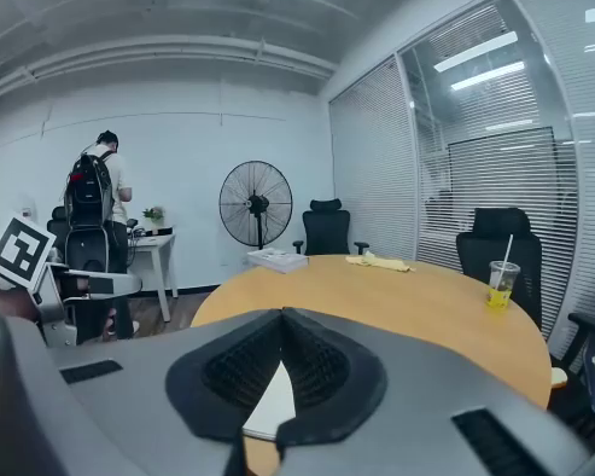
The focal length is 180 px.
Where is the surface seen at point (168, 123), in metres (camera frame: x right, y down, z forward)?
(-1.423, -1.232, 1.483)

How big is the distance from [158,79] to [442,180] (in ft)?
9.912

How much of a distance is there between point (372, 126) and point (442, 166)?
78.4cm

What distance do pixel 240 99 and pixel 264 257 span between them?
206.1cm

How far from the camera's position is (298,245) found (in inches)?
62.97

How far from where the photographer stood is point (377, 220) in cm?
163.2

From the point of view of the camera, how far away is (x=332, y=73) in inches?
69.02

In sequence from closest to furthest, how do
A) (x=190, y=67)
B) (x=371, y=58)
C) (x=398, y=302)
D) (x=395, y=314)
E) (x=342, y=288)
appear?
(x=395, y=314), (x=398, y=302), (x=342, y=288), (x=371, y=58), (x=190, y=67)

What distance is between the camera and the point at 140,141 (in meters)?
1.392

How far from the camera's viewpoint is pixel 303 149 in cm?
215.2

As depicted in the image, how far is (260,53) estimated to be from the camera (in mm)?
1335

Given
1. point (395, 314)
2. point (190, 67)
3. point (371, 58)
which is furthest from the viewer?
point (190, 67)

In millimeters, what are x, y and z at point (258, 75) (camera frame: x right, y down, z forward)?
(-478, -2099, 1785)

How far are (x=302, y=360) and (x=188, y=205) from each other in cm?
208.1

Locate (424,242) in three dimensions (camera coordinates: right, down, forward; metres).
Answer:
(0.975, 0.052, 1.266)

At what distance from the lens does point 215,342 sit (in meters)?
0.069

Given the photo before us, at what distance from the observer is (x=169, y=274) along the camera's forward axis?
1.771m

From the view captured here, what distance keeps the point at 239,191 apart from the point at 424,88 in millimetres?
1803

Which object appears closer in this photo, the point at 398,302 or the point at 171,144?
the point at 398,302

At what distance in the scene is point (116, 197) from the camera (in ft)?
2.939

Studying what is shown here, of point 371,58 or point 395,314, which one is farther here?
point 371,58

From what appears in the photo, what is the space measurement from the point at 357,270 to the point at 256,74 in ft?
8.453

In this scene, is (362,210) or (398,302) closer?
(398,302)
